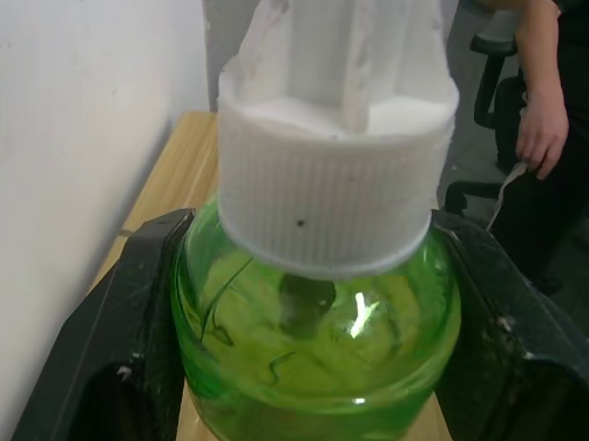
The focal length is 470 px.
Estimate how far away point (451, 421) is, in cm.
7.1
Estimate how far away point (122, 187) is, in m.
0.486
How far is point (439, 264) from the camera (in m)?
0.067
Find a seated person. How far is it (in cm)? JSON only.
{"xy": [552, 77], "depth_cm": 85.1}
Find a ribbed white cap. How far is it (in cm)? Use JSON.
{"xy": [333, 188], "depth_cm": 5.4}
